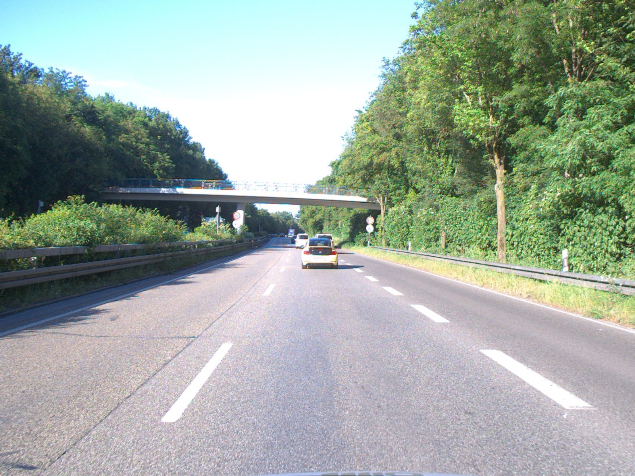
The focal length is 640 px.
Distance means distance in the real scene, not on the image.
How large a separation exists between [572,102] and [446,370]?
14.8m

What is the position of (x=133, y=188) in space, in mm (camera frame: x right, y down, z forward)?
(-22768, -5826, 80150)

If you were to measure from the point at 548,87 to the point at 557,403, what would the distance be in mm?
16178

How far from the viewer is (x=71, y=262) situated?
1710cm

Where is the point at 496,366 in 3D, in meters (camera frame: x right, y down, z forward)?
(2.21, 1.52, 7.86)

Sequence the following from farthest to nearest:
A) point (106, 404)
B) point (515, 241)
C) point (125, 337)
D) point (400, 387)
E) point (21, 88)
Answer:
point (21, 88) > point (515, 241) > point (125, 337) > point (400, 387) > point (106, 404)

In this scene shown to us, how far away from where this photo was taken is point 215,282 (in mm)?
22357

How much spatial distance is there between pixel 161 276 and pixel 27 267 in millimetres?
9832

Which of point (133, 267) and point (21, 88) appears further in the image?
point (21, 88)

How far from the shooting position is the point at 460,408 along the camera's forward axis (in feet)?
19.6

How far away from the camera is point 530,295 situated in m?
17.0

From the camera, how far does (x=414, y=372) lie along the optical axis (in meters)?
7.56

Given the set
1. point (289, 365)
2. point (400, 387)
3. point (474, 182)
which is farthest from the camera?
point (474, 182)

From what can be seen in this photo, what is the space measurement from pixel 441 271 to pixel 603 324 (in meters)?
16.1

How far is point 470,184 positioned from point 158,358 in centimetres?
3093

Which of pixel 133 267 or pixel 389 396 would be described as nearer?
pixel 389 396

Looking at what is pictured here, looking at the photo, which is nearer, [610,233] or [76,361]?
[76,361]

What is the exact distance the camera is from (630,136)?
19.6 m

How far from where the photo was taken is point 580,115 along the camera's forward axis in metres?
20.8

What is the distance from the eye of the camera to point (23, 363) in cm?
794

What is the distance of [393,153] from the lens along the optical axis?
195ft

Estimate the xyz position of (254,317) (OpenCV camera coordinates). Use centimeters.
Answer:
(-125, 150, 1275)

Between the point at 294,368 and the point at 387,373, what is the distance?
1.12 m
